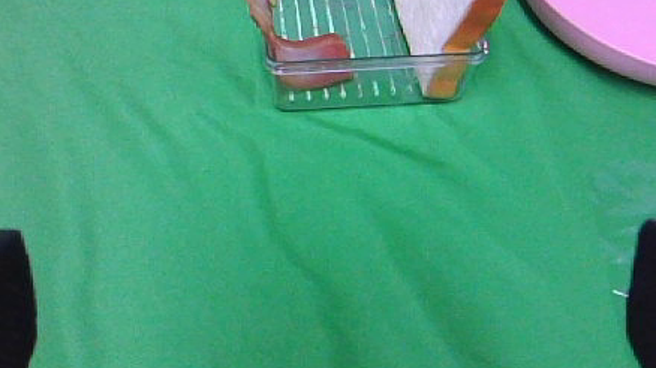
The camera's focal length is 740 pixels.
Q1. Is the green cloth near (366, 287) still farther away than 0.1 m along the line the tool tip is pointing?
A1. Yes.

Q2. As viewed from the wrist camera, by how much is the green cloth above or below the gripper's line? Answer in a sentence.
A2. The vertical component of the green cloth's offset from the gripper axis, in the wrist image, is 0.167 m down.

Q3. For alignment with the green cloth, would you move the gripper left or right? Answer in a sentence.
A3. To bring the tool in line with the green cloth, nudge it right.

